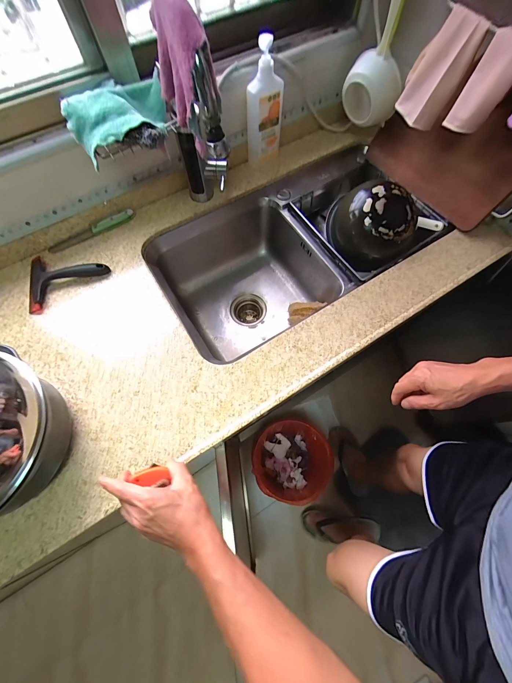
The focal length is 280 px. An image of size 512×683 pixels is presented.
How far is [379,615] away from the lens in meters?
0.494

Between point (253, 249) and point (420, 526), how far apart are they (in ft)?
3.747

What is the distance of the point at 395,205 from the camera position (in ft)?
1.982

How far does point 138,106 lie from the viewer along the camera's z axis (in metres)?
0.511

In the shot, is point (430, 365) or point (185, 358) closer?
point (430, 365)

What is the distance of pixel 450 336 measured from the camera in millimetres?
1389

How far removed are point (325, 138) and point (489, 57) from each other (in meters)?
0.402

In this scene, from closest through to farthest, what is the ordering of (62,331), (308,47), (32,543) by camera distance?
(32,543), (62,331), (308,47)

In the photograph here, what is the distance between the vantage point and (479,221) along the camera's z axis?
638mm

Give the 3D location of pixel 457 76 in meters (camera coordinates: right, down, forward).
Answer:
(0.382, -0.504, 0.532)

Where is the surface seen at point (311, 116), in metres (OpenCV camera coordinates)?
(0.151, -0.611, 0.761)

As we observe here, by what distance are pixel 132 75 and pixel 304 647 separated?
2.892ft

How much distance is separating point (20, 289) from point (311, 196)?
2.444 ft

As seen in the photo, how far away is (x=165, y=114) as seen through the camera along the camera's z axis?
54.0 cm

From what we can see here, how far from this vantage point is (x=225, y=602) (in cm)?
29.1

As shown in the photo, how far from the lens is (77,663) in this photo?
3.408 feet

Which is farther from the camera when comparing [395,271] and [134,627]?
[134,627]

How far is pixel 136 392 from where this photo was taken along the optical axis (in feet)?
1.741

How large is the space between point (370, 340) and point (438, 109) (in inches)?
19.70

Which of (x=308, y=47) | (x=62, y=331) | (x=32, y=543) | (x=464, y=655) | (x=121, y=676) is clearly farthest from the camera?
(x=121, y=676)

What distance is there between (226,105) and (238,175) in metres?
0.142

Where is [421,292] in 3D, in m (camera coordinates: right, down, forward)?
(0.359, -0.106, 0.608)

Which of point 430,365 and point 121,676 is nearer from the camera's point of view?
point 430,365
